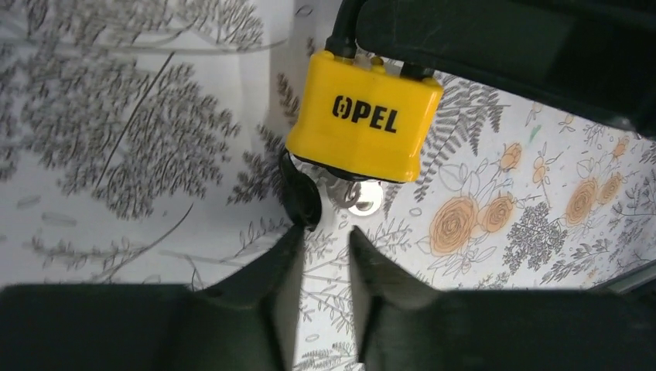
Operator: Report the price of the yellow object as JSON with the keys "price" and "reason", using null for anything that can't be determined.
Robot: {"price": null, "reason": "The photo doesn't show what the yellow object costs."}
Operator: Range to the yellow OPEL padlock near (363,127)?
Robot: About 10.8 cm from the camera.
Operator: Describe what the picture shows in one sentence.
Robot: A yellow padlock marked OPEL lies with dark objects on a pale surface printed with leaves and orange flowers, with dark gripper jaws at the bottom of the view.
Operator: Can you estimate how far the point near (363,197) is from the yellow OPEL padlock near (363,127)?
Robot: My estimate is 5.9 cm.
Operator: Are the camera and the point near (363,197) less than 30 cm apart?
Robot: Yes
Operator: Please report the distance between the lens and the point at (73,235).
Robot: It's roughly 11.4 cm from the lens.
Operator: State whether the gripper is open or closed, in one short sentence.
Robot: The gripper is slightly open.
